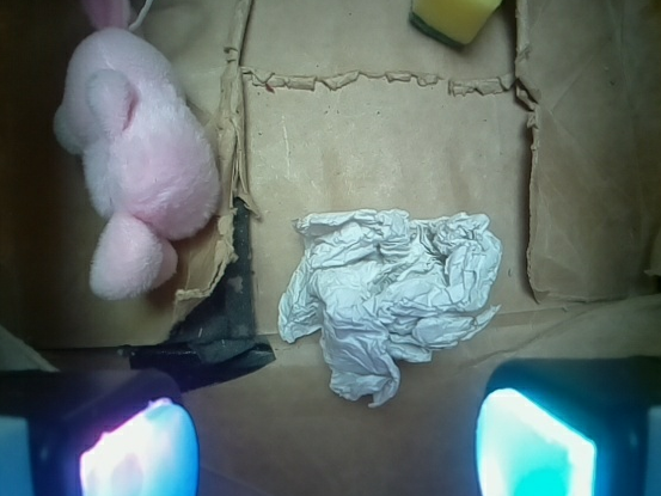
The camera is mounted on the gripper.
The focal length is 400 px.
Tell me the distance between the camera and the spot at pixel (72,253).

137 millimetres

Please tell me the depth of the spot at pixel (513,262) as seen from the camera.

150 millimetres

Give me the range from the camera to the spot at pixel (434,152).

148 millimetres

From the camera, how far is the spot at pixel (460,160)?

149 millimetres

